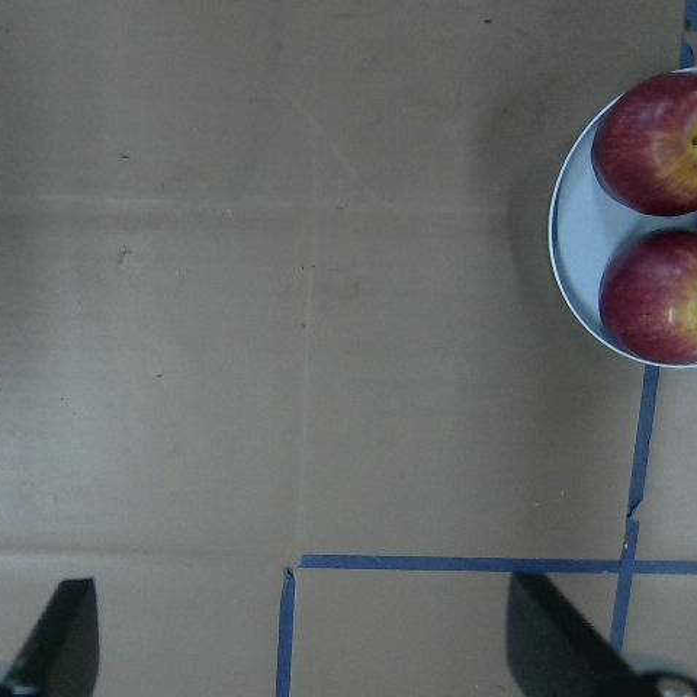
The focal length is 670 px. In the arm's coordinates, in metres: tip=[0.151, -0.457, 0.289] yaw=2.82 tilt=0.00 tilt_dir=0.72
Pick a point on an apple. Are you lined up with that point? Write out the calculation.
Apple: pixel (649, 151)
Going straight down, the gripper lands at: (269, 394)
Gap right in the picture ≈ 0.206 m
Gap up in the picture ≈ 0.141 m
Picture right, in the arm's axes = (cos(yaw), sin(yaw)) = (cos(2.82), sin(2.82)) = (-0.949, 0.316)
Picture up, in the arm's axes = (-sin(yaw), cos(yaw)) = (-0.316, -0.949)
Move = gap right × picture right + gap up × picture up = 0.206 × (-0.949, 0.316) + 0.141 × (-0.316, -0.949) = (-0.240, -0.069) m
Goal = tip + move = (0.151, -0.457) + (-0.240, -0.069) = (-0.089, -0.526) m
Distance to move = √((-0.240)² + (-0.069)²) = 0.250 m
Lined up (within 0.02 m)? 0.250 ≥ 0.02, so no
